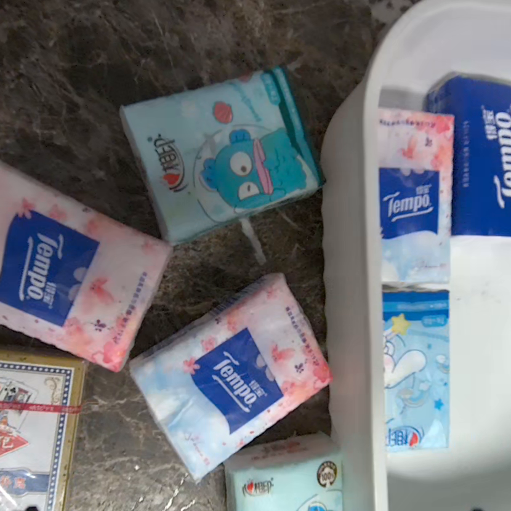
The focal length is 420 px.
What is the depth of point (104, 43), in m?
0.180
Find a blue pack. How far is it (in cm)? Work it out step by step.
Position in the image: (415, 311)
Edges: (415, 292), (417, 449)
Size in the image = sqrt((417 - 415)**2 + (449 - 292)**2) = 157 px
Real size ~ 6.9 cm
Depth = focal length * real size / size in the image = 420 * 6.9 / 157 = 18.5 cm
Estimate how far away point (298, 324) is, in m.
0.181
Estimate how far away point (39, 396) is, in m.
0.161
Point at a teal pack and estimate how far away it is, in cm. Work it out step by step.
Position in the image: (218, 139)
Edges: (145, 177), (301, 122)
Size in the image = sqrt((301 - 145)**2 + (177 - 122)**2) = 165 px
Real size ~ 6.9 cm
Depth = focal length * real size / size in the image = 420 * 6.9 / 165 = 17.6 cm
